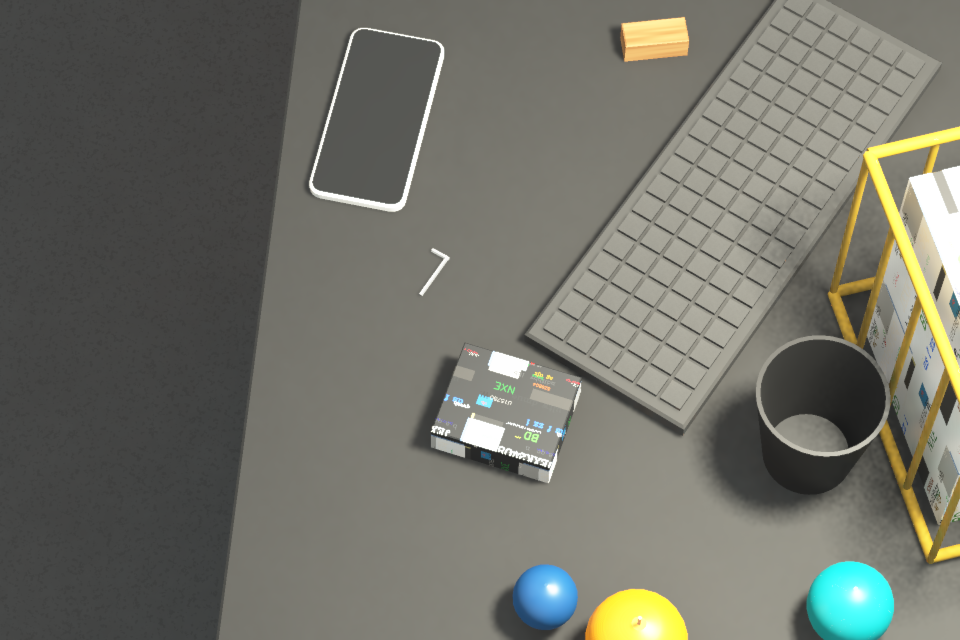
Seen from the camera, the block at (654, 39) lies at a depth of 199 cm.
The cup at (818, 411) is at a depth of 187 cm.
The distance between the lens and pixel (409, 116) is 198 cm.
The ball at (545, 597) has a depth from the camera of 177 cm.
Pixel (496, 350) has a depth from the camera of 190 cm.
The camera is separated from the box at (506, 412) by 185 cm.
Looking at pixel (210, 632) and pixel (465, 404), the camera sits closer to pixel (465, 404).
